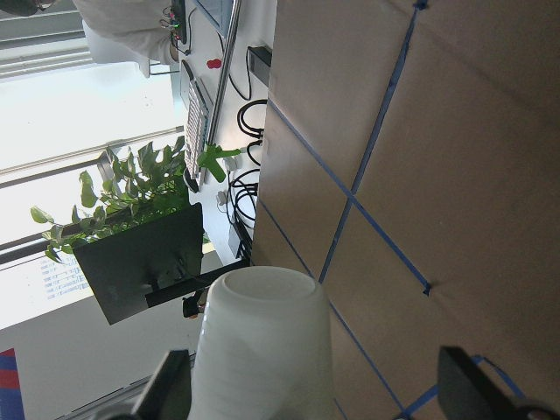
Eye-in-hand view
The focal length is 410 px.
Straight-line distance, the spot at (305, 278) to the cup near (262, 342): 4.0 cm.
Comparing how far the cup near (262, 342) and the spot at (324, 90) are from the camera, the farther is the spot at (324, 90).
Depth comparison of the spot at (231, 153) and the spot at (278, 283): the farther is the spot at (231, 153).
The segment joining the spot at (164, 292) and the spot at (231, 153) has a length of 45.1 cm.
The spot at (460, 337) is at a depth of 45.2 cm.
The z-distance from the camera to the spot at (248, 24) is 80.4 cm.
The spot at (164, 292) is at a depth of 117.3 cm.
